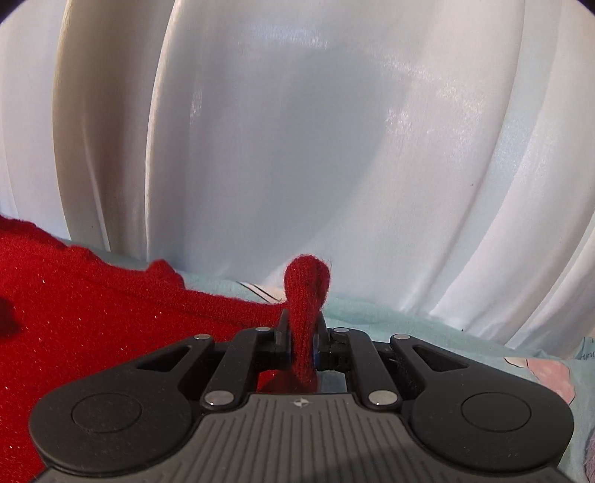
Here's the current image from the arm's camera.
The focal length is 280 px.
(1) Would the spot at 150,418 be farther from the viewpoint than the spot at 280,258? Reply YES or NO.
Solution: NO
(2) For this image, determine the depth of the spot at 333,85. Use centimetres. Roughly is fine. Tell me briefly.
Solution: From the viewpoint of this photo, the spot at 333,85 is 20 cm away.
(3) From this vantage point, how far off is the spot at 66,187? Use centimetres. Roughly is fine. Tell me briefly.
Solution: Relative to the camera, the spot at 66,187 sits at a depth of 26 cm.
